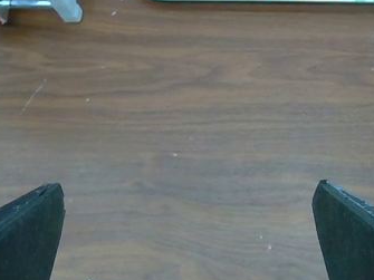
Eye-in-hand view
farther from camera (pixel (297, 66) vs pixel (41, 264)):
Pixel (297, 66)
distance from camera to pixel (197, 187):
41 cm
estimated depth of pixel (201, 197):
40 cm
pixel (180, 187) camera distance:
41 cm
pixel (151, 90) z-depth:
44 cm
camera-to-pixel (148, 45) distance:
45 cm
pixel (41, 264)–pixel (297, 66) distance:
35 cm
